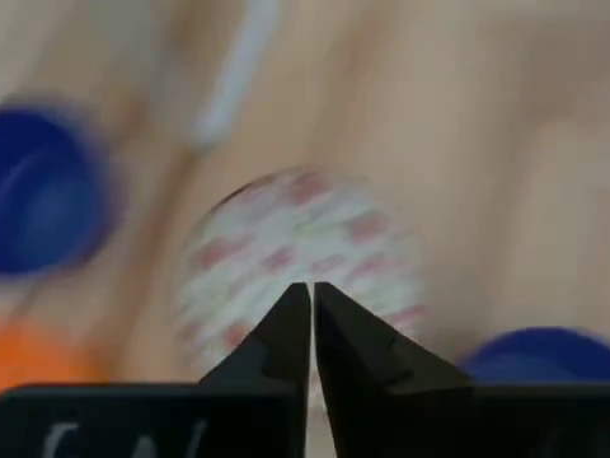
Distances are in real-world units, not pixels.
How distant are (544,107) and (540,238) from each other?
94mm

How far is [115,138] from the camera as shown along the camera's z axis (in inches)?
11.50

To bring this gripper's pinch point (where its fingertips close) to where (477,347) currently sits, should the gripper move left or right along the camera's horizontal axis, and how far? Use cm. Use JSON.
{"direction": "right", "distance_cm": 10.3}

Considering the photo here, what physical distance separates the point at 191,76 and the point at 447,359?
26.4cm

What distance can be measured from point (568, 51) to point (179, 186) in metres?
0.293

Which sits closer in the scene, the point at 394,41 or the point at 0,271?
the point at 0,271

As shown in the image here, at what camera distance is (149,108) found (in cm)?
29.8

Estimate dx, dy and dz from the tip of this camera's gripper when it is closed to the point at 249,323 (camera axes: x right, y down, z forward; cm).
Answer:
(-3.6, 3.7, 13.7)

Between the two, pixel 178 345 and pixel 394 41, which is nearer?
pixel 178 345

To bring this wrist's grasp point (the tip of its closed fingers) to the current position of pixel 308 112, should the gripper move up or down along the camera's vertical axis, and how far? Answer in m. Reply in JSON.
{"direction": "up", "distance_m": 0.103}

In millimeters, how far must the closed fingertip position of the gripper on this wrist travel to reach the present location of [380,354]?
42

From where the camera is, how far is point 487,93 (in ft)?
0.982

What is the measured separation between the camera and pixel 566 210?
0.279 meters

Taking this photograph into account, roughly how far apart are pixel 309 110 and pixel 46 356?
24.1 centimetres

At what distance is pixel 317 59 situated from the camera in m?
0.307

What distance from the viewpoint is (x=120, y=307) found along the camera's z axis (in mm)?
263

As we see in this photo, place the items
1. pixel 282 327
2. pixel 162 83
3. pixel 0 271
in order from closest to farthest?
pixel 282 327 → pixel 0 271 → pixel 162 83

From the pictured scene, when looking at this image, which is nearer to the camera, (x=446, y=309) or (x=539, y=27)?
(x=446, y=309)

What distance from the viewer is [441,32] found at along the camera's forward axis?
312mm

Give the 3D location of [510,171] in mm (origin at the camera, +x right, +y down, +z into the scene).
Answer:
(137, -39, 285)

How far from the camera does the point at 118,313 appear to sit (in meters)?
0.261

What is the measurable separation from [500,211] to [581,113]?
0.306 feet

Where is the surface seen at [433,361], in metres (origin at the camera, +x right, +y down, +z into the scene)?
(0.020, 0.021, 0.067)

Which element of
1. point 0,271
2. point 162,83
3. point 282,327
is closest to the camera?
point 282,327

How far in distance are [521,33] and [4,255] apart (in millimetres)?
401

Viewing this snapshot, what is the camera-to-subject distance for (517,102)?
0.976 ft

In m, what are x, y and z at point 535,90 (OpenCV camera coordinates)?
(0.161, -0.097, 0.300)
